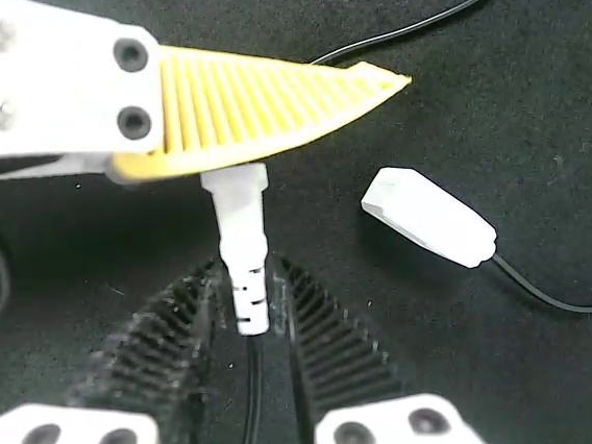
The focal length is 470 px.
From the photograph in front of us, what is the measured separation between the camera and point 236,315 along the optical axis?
0.124 m

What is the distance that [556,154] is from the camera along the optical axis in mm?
216

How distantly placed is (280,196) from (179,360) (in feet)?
0.398

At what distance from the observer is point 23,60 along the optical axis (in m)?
0.061

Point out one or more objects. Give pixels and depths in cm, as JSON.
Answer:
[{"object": "plug", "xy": [243, 244], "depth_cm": 11.4}]

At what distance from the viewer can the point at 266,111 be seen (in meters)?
0.090

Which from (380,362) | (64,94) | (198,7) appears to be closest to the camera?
(64,94)

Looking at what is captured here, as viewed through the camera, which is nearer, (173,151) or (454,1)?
(173,151)

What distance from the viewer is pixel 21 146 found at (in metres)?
0.062

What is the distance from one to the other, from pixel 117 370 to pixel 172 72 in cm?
5.5

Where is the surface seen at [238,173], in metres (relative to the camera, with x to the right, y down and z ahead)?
(-0.013, -0.011, 0.108)

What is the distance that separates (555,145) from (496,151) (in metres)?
0.027

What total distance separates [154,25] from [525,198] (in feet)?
0.582

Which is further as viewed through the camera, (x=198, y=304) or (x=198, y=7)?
(x=198, y=7)

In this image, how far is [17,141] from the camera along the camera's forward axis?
62 mm

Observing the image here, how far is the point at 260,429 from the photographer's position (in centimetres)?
21.5

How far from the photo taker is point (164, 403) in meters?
0.081

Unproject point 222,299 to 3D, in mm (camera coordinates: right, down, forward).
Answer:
(-18, 19, 115)
